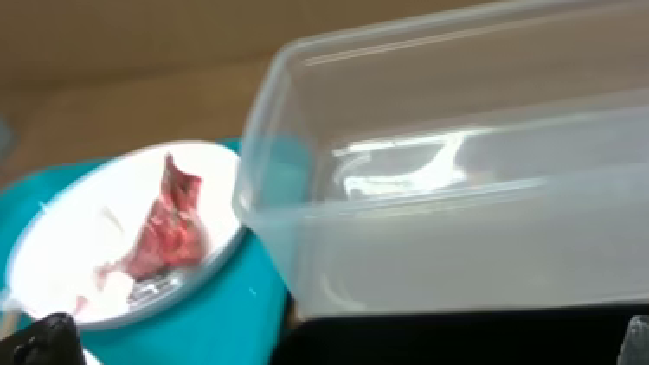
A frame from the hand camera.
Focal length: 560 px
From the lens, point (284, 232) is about 27.7 cm away.
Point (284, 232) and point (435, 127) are 20.9 cm apart.
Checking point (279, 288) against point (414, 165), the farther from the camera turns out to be point (414, 165).
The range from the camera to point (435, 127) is 44.3 cm.
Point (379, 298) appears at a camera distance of 31.5 cm.
